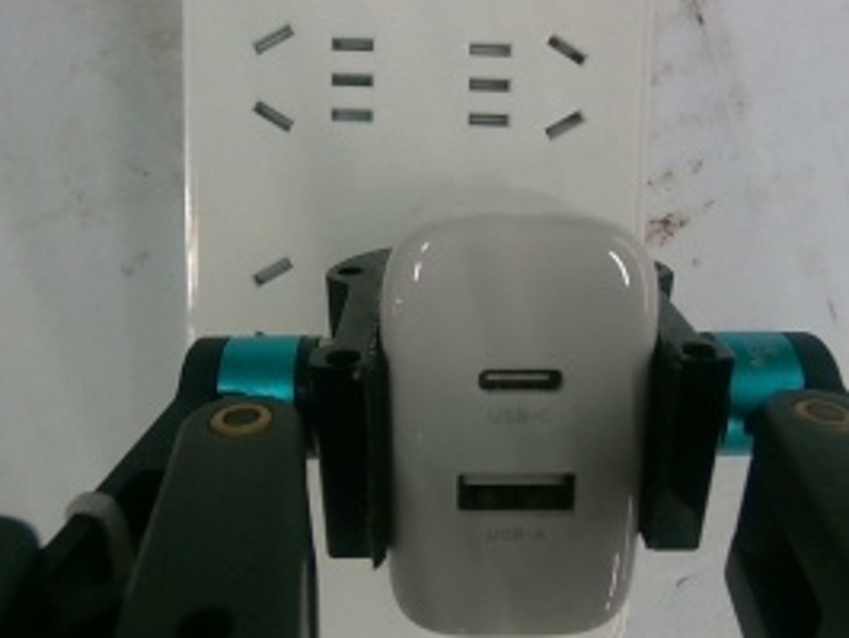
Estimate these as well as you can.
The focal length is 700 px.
Q1. Report the depth value at the white charger.
A1. 9.1 cm.

Q2. Tell me the width of the white charger in the real world.
A2. 3.3 cm.

Q3. I'd like the real length of the white charger, please.
A3. 5.9 cm.

